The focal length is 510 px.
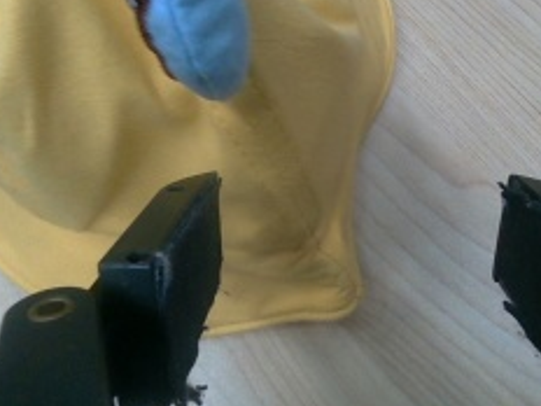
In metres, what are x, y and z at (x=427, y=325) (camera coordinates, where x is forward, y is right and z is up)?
(0.195, 0.062, -0.048)

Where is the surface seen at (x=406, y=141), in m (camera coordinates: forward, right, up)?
(0.212, 0.058, 0.026)

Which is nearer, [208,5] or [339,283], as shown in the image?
[208,5]

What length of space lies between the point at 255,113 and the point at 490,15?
0.164m

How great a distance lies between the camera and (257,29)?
111 mm

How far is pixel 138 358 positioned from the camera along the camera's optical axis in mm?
74

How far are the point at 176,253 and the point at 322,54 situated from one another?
0.078m

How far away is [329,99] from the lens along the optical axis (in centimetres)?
13.8

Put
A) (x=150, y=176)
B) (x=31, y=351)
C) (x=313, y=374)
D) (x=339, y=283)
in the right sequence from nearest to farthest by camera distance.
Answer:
(x=31, y=351), (x=150, y=176), (x=339, y=283), (x=313, y=374)

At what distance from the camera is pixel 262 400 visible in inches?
7.44

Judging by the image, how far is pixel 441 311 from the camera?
0.196 metres

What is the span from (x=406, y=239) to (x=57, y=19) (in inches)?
5.79

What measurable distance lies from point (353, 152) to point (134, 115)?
9.0 centimetres

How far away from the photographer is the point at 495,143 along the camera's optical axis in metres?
0.212

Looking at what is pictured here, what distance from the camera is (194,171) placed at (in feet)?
0.444

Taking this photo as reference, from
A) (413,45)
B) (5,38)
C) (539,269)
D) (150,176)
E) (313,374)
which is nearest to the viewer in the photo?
(539,269)

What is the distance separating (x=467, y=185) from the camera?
20.7 centimetres

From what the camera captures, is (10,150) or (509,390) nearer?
(10,150)

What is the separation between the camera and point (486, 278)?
0.198m

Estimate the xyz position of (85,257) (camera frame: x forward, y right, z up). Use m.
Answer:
(0.194, -0.068, -0.020)

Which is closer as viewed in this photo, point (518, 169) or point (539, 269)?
point (539, 269)

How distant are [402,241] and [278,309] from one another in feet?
0.192

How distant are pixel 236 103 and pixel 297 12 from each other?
0.092 feet
